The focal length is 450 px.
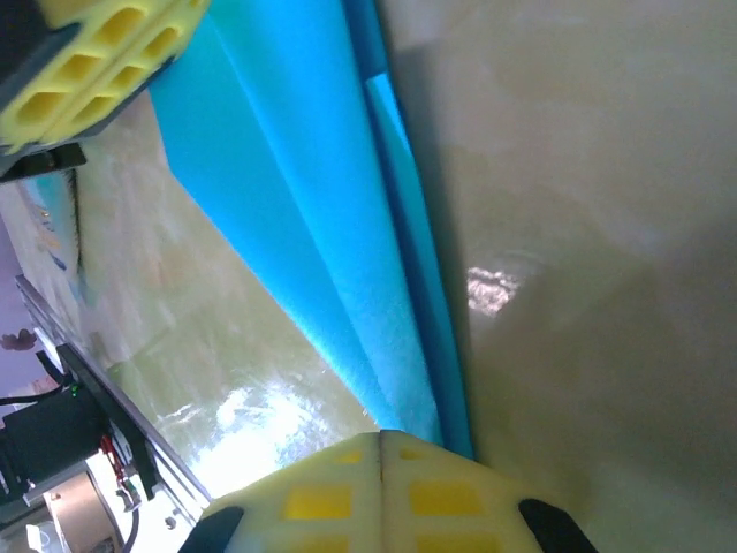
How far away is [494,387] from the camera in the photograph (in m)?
0.081

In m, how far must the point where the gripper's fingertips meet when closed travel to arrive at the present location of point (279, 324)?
0.051

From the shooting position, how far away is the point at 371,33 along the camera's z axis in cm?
7.3

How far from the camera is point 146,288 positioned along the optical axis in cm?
20.5

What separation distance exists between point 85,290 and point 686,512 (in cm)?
34.0

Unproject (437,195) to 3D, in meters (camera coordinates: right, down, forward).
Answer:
(0.011, -0.014, 0.076)

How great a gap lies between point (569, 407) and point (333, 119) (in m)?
0.064

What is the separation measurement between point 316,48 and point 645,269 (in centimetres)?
6.3

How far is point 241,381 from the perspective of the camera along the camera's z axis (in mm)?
162

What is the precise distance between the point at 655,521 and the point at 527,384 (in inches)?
1.04

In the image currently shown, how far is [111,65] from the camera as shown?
0.094 m

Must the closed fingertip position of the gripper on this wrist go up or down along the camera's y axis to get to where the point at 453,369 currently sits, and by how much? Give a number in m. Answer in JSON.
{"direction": "up", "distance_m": 0.019}

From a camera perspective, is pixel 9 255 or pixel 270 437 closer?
pixel 270 437

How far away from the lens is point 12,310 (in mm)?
595

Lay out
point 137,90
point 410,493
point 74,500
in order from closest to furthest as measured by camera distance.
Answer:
point 410,493 → point 137,90 → point 74,500

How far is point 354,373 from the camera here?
106 millimetres

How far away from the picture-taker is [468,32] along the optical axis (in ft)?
0.207

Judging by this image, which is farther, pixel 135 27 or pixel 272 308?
pixel 272 308

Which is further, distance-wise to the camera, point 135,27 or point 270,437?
point 270,437

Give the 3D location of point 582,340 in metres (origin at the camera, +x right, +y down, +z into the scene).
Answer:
(0.031, 0.009, 0.066)

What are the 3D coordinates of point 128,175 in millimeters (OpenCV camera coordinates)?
(-95, -40, 175)

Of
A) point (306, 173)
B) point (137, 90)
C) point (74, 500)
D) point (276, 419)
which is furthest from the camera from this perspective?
point (74, 500)

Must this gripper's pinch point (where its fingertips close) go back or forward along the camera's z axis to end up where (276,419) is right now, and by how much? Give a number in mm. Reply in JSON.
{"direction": "forward", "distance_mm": 57}

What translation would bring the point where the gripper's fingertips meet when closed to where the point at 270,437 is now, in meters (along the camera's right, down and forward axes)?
(-0.038, 0.021, 0.067)

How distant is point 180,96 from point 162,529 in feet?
1.228

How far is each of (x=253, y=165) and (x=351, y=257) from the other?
37 millimetres

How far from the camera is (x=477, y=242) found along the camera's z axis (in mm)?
73
